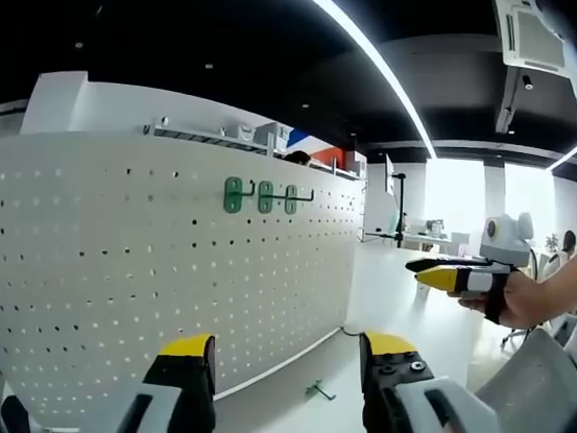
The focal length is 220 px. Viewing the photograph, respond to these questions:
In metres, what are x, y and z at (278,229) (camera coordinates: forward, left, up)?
(0.323, 0.015, -0.018)

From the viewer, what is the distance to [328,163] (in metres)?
4.648

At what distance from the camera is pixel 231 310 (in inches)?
10.64

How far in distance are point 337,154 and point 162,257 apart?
497.6 centimetres

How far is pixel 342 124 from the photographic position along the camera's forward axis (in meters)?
3.832

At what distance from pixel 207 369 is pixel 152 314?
174 mm

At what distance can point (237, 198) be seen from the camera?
0.267 m

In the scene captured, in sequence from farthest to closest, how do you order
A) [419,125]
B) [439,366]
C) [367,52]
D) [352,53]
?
1. [419,125]
2. [352,53]
3. [367,52]
4. [439,366]

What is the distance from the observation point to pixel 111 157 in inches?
6.09

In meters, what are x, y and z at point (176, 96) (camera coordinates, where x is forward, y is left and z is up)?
(2.323, 1.444, 1.608)

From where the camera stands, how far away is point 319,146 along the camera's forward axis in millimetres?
4590

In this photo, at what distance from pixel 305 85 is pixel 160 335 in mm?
3188

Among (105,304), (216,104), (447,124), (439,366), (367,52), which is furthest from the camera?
(447,124)

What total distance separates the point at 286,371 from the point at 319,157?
14.903 ft

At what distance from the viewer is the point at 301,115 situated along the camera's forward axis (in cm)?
347.6

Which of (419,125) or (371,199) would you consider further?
(371,199)

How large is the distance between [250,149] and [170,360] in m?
3.063

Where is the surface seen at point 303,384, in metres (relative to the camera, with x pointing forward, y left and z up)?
(0.304, -0.027, -0.292)

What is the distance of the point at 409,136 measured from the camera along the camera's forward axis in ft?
13.349

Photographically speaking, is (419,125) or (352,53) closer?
(352,53)

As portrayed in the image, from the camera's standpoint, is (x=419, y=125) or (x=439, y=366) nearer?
(x=439, y=366)

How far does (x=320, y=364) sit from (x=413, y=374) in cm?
38.6

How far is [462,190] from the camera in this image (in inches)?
158.59
